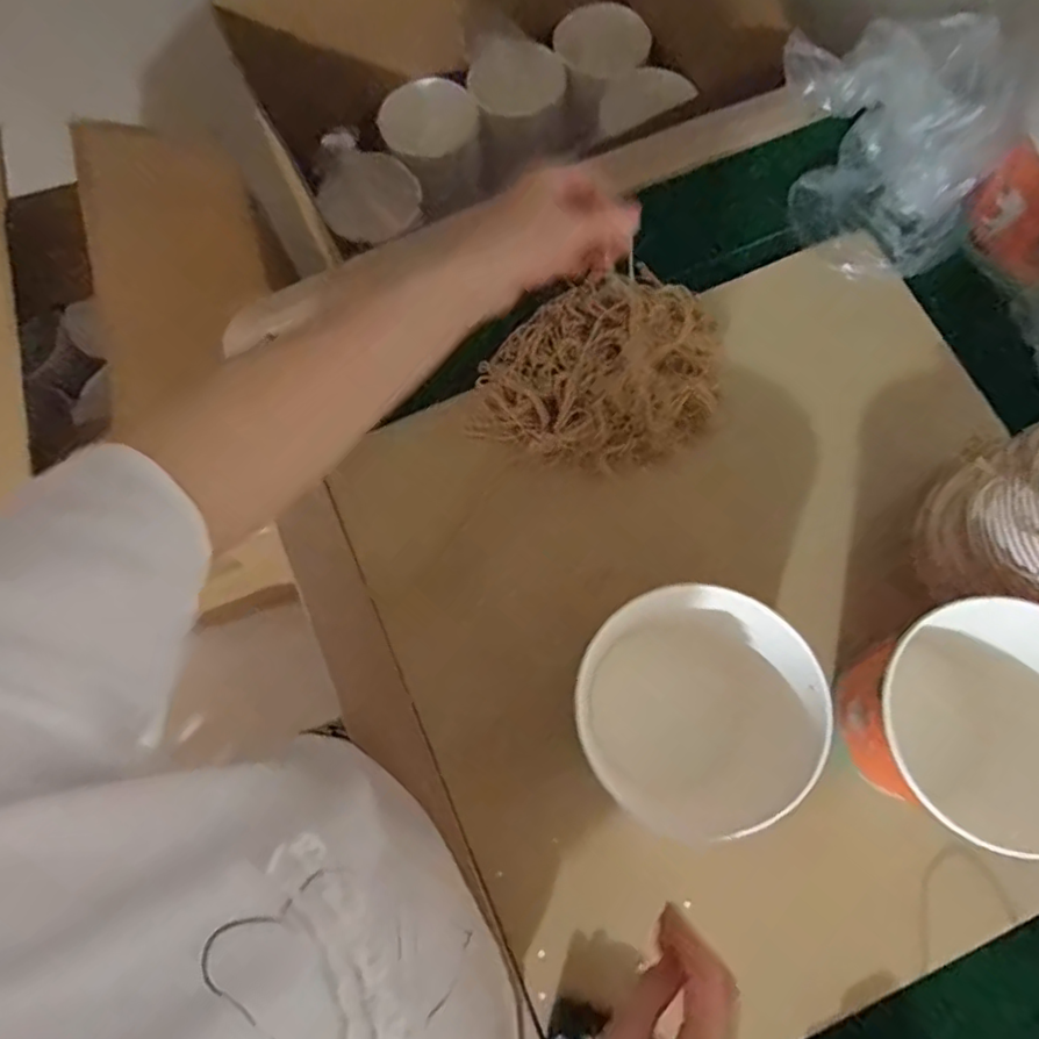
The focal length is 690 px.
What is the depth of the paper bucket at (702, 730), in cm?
52.7
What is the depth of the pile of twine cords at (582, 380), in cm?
62.6
